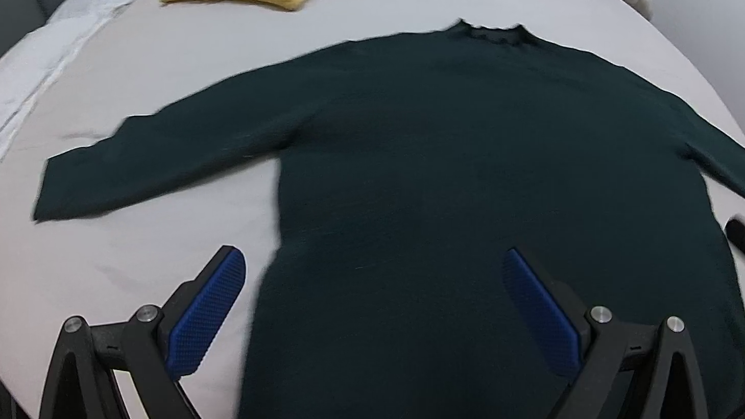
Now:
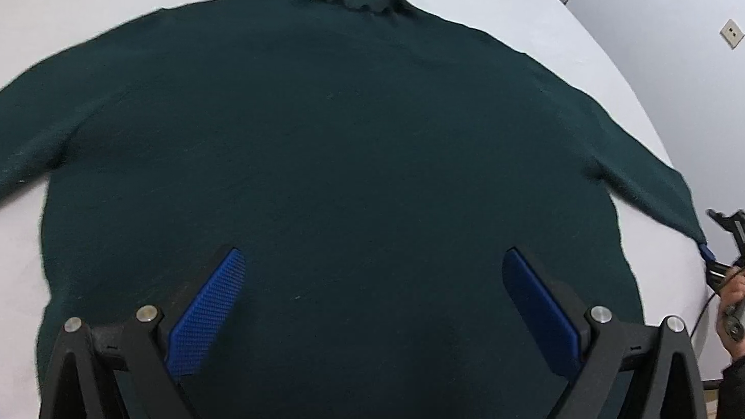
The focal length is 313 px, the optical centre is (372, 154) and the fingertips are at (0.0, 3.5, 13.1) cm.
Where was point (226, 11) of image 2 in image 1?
[401, 44]
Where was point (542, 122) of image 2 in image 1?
[643, 117]
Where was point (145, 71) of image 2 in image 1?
[356, 84]
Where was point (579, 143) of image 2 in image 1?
[672, 133]
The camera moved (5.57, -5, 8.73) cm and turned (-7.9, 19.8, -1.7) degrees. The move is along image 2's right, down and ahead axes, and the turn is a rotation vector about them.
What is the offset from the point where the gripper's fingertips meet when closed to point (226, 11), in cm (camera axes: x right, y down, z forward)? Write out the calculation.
In image 1: (401, 44)
Lens distortion: too large to triangulate
Depth by eye ~ 24.8 cm
Right of the camera ~ -13.7 cm
Down from the camera ~ -13.4 cm
Offset = (right, down, depth) - fingertips = (-13.7, -13.4, 24.8) - (0.0, 3.5, 13.1) = (-13.7, -16.9, 11.7) cm
Between the fingers? no
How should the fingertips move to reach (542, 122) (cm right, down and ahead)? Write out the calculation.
In image 1: (643, 117)
Lens distortion: too large to triangulate
Depth by eye ~ 27.6 cm
Right of the camera ~ 16.9 cm
Down from the camera ~ -3.2 cm
Offset = (right, down, depth) - fingertips = (16.9, -3.2, 27.6) - (0.0, 3.5, 13.1) = (16.9, -6.7, 14.5) cm
Between the fingers? no
